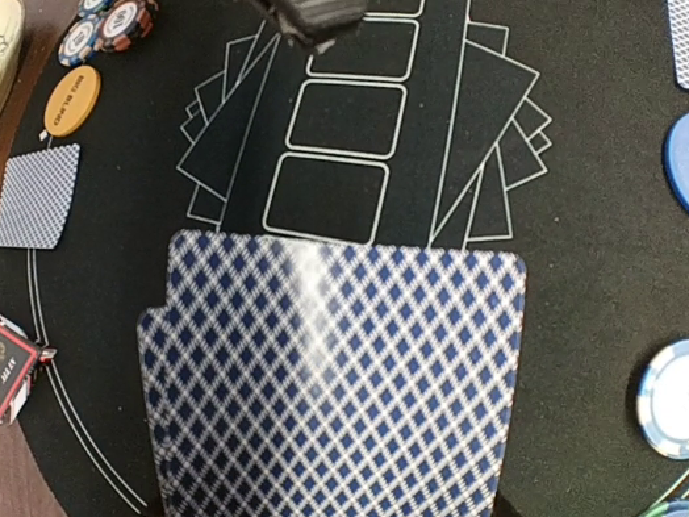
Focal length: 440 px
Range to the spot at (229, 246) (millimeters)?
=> Roughly 68 mm
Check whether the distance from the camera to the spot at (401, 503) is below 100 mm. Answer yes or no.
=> Yes
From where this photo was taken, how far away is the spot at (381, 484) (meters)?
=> Roughly 0.07 m
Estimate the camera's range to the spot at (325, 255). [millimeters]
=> Roughly 68 mm
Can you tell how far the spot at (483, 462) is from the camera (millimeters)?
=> Roughly 67 mm
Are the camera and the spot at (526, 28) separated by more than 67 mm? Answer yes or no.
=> Yes
